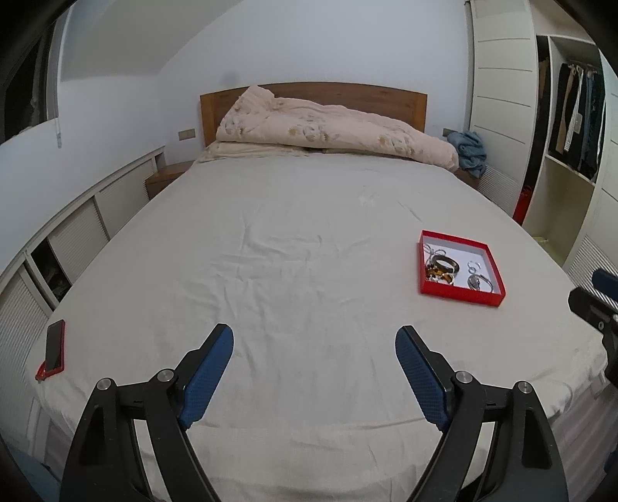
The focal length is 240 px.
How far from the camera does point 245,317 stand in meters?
0.403

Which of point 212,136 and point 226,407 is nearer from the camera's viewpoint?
point 226,407

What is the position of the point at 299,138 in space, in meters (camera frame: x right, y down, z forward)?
(-0.087, -0.754, 1.302)

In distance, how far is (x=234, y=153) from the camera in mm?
1356

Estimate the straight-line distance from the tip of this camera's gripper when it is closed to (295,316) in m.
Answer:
0.287

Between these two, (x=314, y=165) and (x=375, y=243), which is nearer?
(x=375, y=243)

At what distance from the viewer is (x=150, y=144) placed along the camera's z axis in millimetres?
1418

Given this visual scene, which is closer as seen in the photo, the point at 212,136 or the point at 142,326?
the point at 142,326

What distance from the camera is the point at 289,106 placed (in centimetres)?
141.5

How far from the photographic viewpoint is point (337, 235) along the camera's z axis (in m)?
0.617

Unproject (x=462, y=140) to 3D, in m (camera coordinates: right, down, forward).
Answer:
(1.179, -0.969, 1.434)

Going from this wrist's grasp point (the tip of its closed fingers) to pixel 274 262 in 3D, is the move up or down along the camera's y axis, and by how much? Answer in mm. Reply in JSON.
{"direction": "up", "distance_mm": 34}

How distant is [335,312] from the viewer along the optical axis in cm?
41.5

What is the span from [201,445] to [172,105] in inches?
87.86

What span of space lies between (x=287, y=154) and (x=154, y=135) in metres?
1.236

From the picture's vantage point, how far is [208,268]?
0.511 meters

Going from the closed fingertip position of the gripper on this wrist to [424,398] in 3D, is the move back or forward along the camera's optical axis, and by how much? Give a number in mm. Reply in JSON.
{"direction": "back", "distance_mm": 53}

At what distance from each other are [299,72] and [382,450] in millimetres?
2028

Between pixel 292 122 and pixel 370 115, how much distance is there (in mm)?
587

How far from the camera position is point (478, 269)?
494 mm

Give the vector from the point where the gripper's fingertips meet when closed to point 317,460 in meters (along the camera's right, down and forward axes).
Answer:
(0.004, 0.209, 0.088)

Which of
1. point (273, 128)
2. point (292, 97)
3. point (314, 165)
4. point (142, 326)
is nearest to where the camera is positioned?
point (142, 326)

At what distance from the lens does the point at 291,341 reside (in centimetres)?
36.8

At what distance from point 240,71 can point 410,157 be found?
1418mm

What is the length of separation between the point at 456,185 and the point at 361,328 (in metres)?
1.072

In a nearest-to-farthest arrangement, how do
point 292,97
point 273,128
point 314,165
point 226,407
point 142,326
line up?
point 226,407 → point 142,326 → point 314,165 → point 273,128 → point 292,97

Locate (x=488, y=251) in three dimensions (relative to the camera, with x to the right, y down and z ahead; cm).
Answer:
(45.1, -2.7, 49.6)
